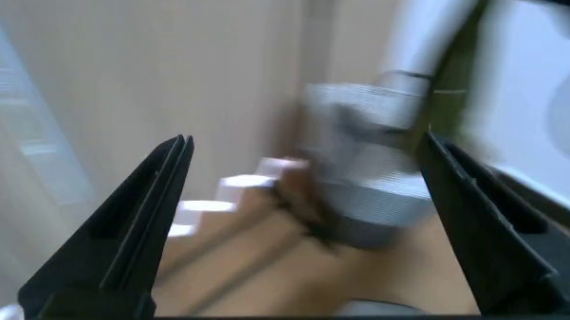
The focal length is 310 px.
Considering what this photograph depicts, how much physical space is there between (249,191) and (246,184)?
0.039 meters

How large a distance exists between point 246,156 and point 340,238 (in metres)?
0.460

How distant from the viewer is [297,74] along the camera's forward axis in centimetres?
109.0

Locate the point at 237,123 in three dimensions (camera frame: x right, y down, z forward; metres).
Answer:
(-0.163, -0.128, 1.067)

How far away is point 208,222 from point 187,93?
516mm

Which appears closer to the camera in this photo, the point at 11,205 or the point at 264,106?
the point at 11,205

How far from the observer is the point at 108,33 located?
0.648 metres

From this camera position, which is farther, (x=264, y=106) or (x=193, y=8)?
(x=264, y=106)

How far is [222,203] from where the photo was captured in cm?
118.8

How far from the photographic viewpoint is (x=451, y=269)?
1.059 metres

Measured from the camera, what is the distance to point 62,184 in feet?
2.411

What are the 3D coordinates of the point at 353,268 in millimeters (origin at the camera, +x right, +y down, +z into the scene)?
(227, 360, 1039)

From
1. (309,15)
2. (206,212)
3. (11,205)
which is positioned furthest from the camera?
(206,212)

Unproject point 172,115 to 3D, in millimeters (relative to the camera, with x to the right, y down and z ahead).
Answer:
(-320, -127, 877)

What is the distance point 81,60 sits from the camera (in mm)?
646

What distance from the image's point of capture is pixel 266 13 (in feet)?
2.783

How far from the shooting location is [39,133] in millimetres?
643

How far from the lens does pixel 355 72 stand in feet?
4.385

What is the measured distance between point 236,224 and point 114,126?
0.554 meters

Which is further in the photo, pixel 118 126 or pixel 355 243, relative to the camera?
pixel 355 243

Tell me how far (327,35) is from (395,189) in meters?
0.592

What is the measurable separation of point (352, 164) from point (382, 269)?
45.3cm

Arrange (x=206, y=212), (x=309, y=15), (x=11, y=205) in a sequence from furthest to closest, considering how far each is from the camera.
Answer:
(x=206, y=212) → (x=309, y=15) → (x=11, y=205)
